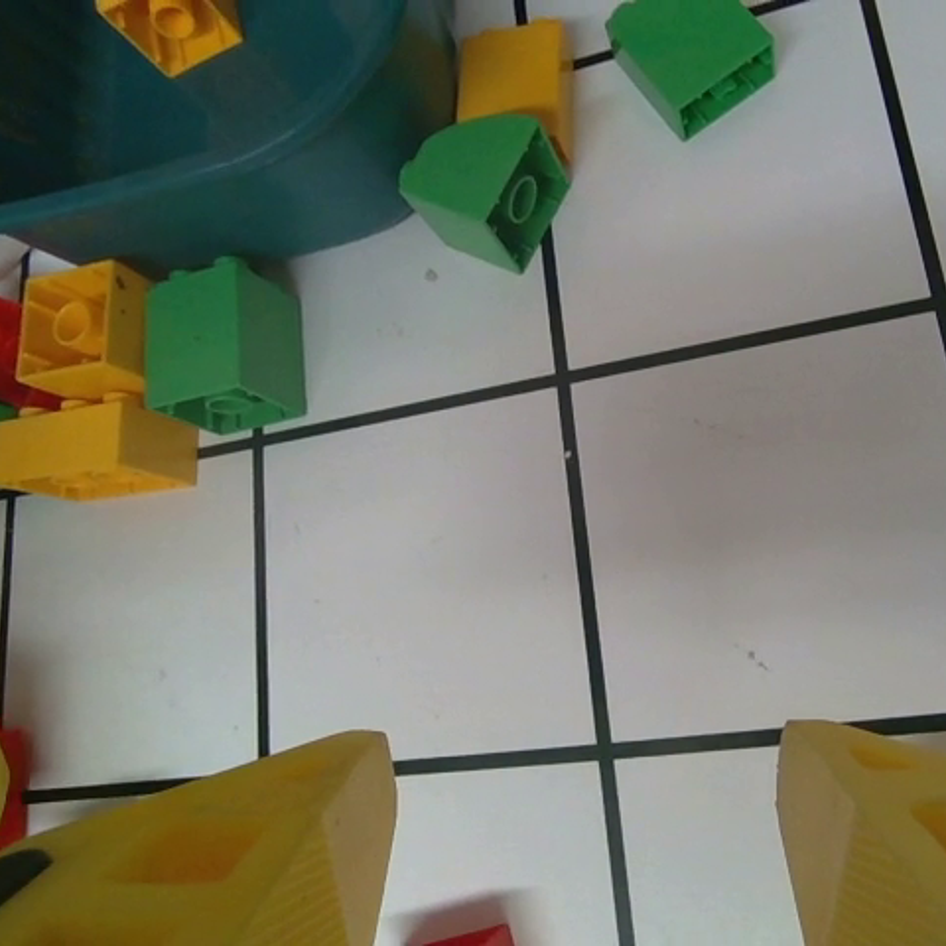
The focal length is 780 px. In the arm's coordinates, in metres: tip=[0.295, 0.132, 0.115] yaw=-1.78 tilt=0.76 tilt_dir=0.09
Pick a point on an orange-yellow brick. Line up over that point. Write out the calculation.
Orange-yellow brick: pixel (519, 67)
Going straight down, the gripper lands at: (698, 724)
Error right in the image ≈ -0.037 m
Error up in the image ≈ 0.181 m
Image right, in the arm's axes = (cos(yaw), sin(yaw)) = (cos(-1.78), sin(-1.78)) = (-0.208, -0.978)
Image up, in the arm's axes = (-sin(yaw), cos(yaw)) = (0.978, -0.208)
Move = error right × image right + error up × image up = -0.037 × (-0.208, -0.978) + 0.181 × (0.978, -0.208) = (0.185, -0.001) m
Target = tip + move = (0.295, 0.132) + (0.185, -0.001) = (0.480, 0.131) m
Distance to move = √(0.185² + (-0.001)²) = 0.185 m
Already lined up (within 0.02 m)? 0.185 ≥ 0.02, so no
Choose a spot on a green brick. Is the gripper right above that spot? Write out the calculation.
Green brick: pixel (221, 326)
Going straight down, the gripper lands at: (698, 724)
Error right in the image ≈ -0.121 m
Error up in the image ≈ 0.107 m
Image right, in the arm's axes = (cos(yaw), sin(yaw)) = (cos(-1.78), sin(-1.78)) = (-0.208, -0.978)
Image up, in the arm's axes = (-sin(yaw), cos(yaw)) = (0.978, -0.208)
Move = error right × image right + error up × image up = -0.121 × (-0.208, -0.978) + 0.107 × (0.978, -0.208) = (0.130, 0.096) m
Target = tip + move = (0.295, 0.132) + (0.130, 0.096) = (0.425, 0.228) m
Distance to move = √(0.130² + 0.096²) = 0.162 m
Lined up (within 0.02 m)? 0.162 ≥ 0.02, so no
